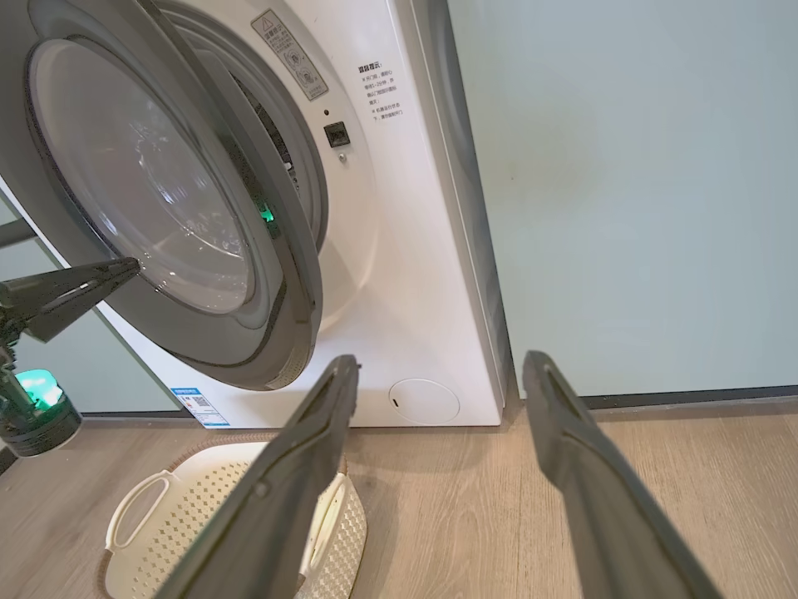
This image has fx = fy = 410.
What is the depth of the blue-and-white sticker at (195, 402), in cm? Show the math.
Physical size ≈ 10.7 cm
Endpoints: (181, 387), (218, 426)
Size in pixels = √((218 - 181)² + (426 - 387)²) = 54 px
Distance = focal length × physical size / size in pixels = 410 × 10.7 / 54 = 81.2 cm
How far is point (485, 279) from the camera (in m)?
0.494
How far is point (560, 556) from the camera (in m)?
0.488
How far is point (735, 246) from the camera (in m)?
0.413
